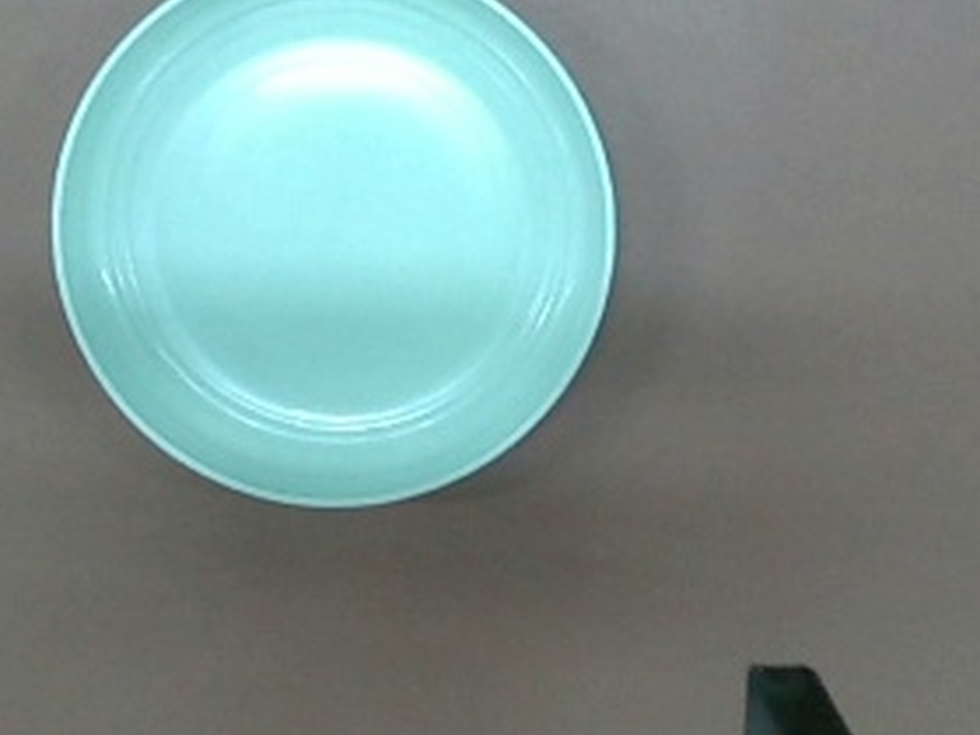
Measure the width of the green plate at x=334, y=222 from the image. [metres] Looks like 0.20 metres.
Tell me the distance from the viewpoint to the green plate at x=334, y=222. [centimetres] The camera is 50 centimetres from the green plate at x=334, y=222.
